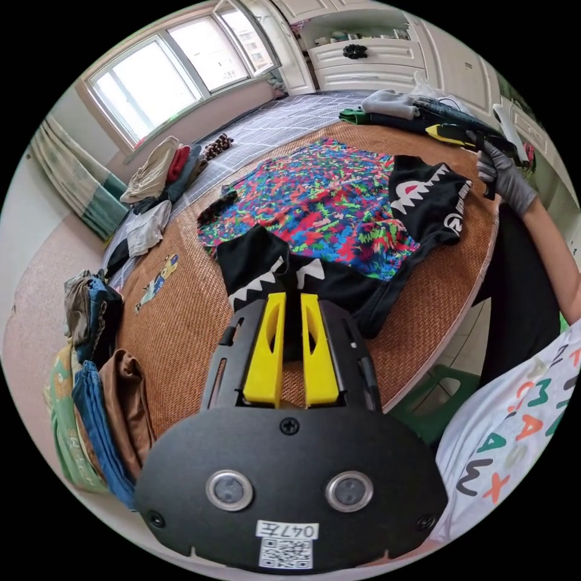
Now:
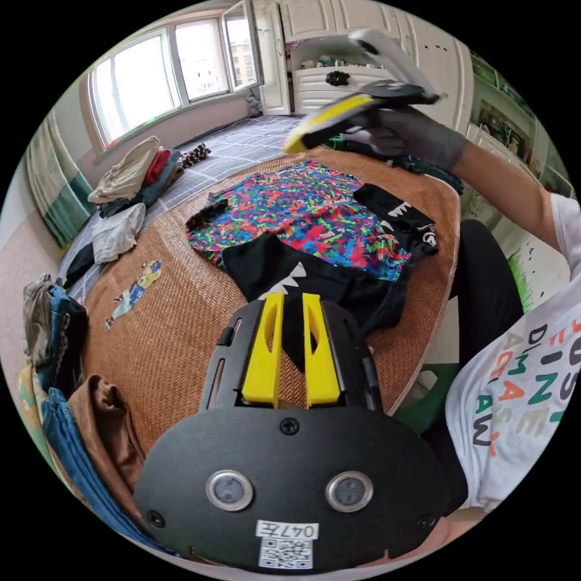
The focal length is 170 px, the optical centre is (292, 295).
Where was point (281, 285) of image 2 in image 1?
[259, 281]
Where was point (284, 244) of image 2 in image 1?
[273, 236]
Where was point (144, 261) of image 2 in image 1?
[167, 255]
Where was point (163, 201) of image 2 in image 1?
[186, 196]
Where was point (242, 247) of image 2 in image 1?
[235, 241]
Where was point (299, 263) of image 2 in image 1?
[280, 257]
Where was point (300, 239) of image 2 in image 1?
[291, 230]
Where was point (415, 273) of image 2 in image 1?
[424, 269]
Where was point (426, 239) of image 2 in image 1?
[448, 224]
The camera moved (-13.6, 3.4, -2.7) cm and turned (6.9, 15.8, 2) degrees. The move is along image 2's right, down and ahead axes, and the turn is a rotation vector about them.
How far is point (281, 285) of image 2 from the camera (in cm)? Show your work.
In image 1: (259, 281)
Lens distortion: small
Without the rotation = (259, 281) rotated by (-6.9, -15.8, -2) degrees = (206, 303)
Shift in x = 206 - 281 = -75 px
Pixels from centre = 206 - 292 = -86 px
Depth = (focal length * move right - pixels from centre * move ahead) / shift = (170 * (-13.6) - (-86) * (-2.7)) / (-75) = (-2312 - 232.2) / (-75) = -2544.2 / (-75) = 33.9 cm
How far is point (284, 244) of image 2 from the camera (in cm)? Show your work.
In image 1: (273, 236)
Lens distortion: small
Without the rotation = (273, 236) rotated by (-6.9, -15.8, -2) degrees = (222, 256)
Shift in x = 222 - 284 = -62 px
Pixels from centre = 222 - 292 = -70 px
Depth = (focal length * move right - pixels from centre * move ahead) / shift = (170 * (-13.6) - (-70) * (-2.7)) / (-62) = (-2312 - 189) / (-62) = -2501 / (-62) = 40.3 cm
